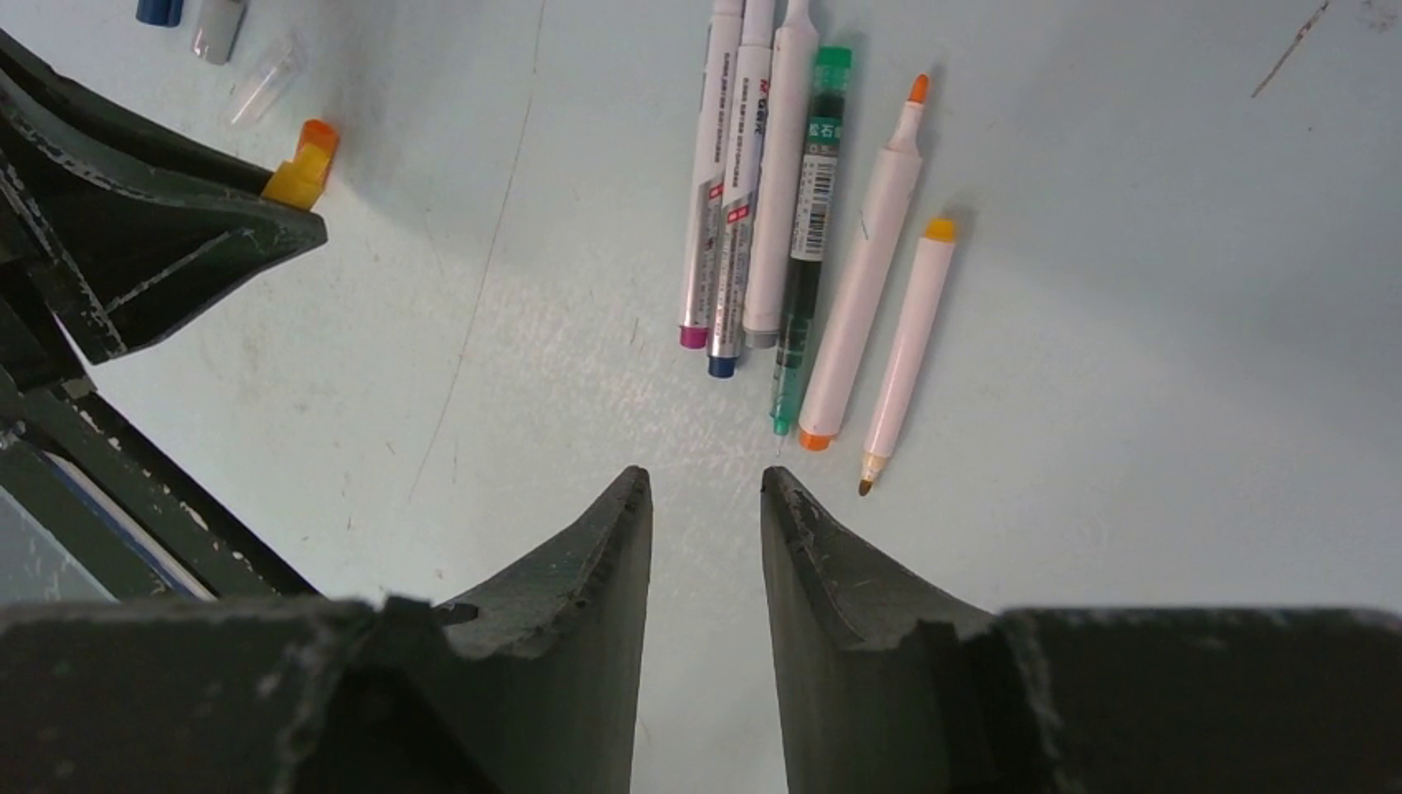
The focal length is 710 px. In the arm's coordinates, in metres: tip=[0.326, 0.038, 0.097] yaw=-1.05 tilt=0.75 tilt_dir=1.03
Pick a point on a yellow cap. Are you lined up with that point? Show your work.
Yellow cap: at (941, 230)
Where the gripper would land if lowered vertically: (816, 397)
Error right in the picture ≈ 0.035 m
Error up in the picture ≈ 0.050 m
Picture right, in the arm's axes = (cos(yaw), sin(yaw)) = (cos(-1.05), sin(-1.05)) = (0.498, -0.867)
Picture up, in the arm's axes = (-sin(yaw), cos(yaw)) = (0.867, 0.498)
Move = error right * picture right + error up * picture up = 0.035 * (0.498, -0.867) + 0.050 * (0.867, 0.498) = (0.061, -0.005) m
Target = tip + move = (0.326, 0.038) + (0.061, -0.005) = (0.387, 0.033) m
Distance to move = sqrt(0.061^2 + (-0.005)^2) = 0.061 m
Lined up (within 0.02 m)? 0.061 >= 0.02, so no
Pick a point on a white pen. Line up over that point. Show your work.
White pen: at (796, 40)
Where the gripper would land if lowered vertically: (816, 397)
Error right in the picture ≈ -0.007 m
Error up in the picture ≈ 0.102 m
Picture right, in the arm's axes = (cos(yaw), sin(yaw)) = (cos(-1.05), sin(-1.05)) = (0.498, -0.867)
Picture up, in the arm's axes = (-sin(yaw), cos(yaw)) = (0.867, 0.498)
Move = error right * picture right + error up * picture up = -0.007 * (0.498, -0.867) + 0.102 * (0.867, 0.498) = (0.085, 0.057) m
Target = tip + move = (0.326, 0.038) + (0.085, 0.057) = (0.411, 0.095) m
Distance to move = sqrt(0.085^2 + 0.057^2) = 0.102 m
Lined up before the move (within 0.02 m)? 0.102 >= 0.02, so no
